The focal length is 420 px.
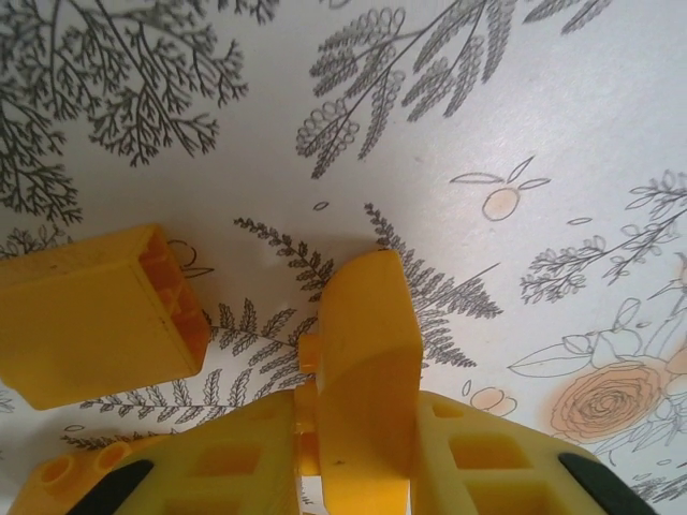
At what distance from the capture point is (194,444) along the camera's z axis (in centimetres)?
7.0

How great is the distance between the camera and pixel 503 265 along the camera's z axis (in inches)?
4.10

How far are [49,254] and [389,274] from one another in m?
0.070

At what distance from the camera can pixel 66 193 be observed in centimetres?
8.3

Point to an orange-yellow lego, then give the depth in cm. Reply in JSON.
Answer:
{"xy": [365, 343], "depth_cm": 7.2}

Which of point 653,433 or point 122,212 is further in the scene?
point 653,433

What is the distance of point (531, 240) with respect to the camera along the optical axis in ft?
0.332

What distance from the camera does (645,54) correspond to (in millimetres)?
81

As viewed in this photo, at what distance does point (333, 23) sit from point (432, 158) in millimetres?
32

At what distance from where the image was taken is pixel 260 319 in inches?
4.12

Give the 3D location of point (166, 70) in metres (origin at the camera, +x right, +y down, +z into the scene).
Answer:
(-0.032, -0.034, 0.074)

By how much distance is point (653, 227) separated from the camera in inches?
4.06

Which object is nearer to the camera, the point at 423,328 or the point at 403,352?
the point at 403,352

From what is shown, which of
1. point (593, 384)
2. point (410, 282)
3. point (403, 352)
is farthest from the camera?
point (593, 384)

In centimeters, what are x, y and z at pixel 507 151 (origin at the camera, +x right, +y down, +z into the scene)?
(3.4, -2.3, 8.9)

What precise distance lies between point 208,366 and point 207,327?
0.016 metres

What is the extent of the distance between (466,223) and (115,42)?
0.078m

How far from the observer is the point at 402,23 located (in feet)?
0.242
